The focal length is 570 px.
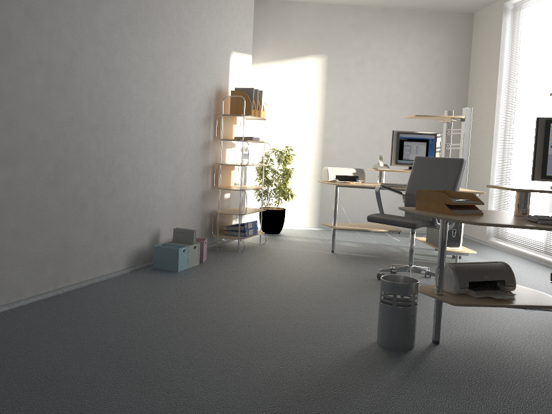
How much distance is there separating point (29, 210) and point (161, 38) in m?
2.01

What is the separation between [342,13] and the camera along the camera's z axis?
7.47 m

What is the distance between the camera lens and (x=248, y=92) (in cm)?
587

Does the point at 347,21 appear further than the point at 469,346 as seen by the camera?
Yes

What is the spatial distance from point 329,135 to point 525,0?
2791mm

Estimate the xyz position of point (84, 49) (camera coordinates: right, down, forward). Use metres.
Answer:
(-1.34, -1.10, 3.93)

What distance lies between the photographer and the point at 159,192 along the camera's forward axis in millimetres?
4997

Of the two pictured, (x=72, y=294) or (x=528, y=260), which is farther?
(x=528, y=260)

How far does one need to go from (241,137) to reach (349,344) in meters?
3.25

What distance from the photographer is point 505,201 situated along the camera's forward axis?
6829mm

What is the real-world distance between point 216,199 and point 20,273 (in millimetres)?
2726

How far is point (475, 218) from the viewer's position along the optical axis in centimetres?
307

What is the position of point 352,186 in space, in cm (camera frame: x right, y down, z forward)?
(75, -20, 562)

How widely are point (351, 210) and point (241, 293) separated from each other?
3.88 metres

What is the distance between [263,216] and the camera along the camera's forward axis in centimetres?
706

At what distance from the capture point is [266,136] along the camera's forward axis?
753cm

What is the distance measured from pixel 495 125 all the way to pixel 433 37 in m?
1.52

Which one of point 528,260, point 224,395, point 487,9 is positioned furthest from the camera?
point 487,9

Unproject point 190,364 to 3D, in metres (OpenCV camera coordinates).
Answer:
(-0.41, 0.76, 2.75)

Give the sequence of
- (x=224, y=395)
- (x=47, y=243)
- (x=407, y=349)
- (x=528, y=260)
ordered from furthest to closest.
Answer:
(x=528, y=260)
(x=47, y=243)
(x=407, y=349)
(x=224, y=395)

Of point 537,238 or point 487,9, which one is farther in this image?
point 487,9

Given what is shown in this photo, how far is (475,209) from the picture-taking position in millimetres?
3276

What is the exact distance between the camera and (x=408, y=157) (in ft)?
20.0
